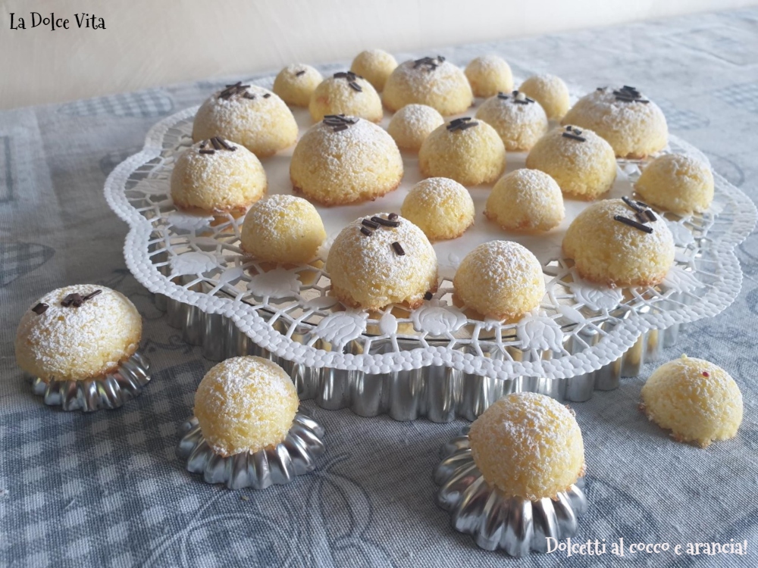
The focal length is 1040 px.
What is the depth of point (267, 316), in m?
0.410
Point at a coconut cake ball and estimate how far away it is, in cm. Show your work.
Location: (77, 334)
Opposite edges: (17, 349), (141, 317)
Size in the image = √((141 − 17)² + (349 − 317)²) = 128 px
Actual size ≈ 5.0 cm
Depth = focal length × actual size / size in the image = 1040 × 5.0 / 128 = 40.6 cm
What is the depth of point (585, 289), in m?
0.426
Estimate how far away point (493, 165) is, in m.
0.501
